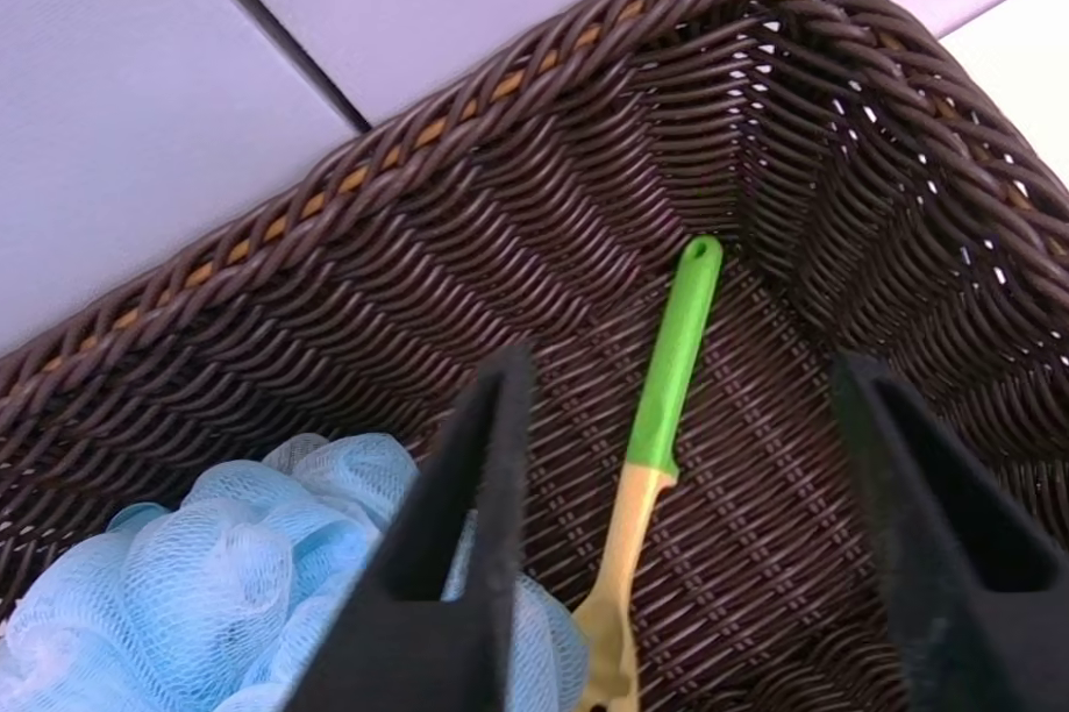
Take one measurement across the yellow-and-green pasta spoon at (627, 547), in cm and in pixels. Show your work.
Actual span: about 13.8 cm
Opposite edges: (599, 706), (679, 261)
Span in pixels = sqrt((679 - 599)^2 + (706 - 261)^2) = 452 px
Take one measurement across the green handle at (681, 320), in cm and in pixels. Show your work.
Actual span: about 7.6 cm
Opposite edges: (651, 466), (699, 236)
Span in pixels = sqrt((699 - 651)^2 + (466 - 236)^2) = 235 px
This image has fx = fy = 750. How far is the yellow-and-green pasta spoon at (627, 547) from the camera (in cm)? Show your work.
Depth = focal length * actual span / span in pixels = 750 * 13.8 / 452 = 22.9 cm
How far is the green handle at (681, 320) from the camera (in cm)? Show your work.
Depth = focal length * actual span / span in pixels = 750 * 7.6 / 235 = 24.3 cm
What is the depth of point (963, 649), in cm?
8.1
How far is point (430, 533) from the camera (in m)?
0.095
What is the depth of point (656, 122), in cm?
19.8
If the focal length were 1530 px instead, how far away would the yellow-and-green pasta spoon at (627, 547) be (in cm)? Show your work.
Depth = focal length * actual span / span in pixels = 1530 * 13.8 / 452 = 46.7 cm
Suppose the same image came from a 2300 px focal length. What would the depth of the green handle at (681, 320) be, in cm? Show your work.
Depth = focal length * actual span / span in pixels = 2300 * 7.6 / 235 = 74.4 cm
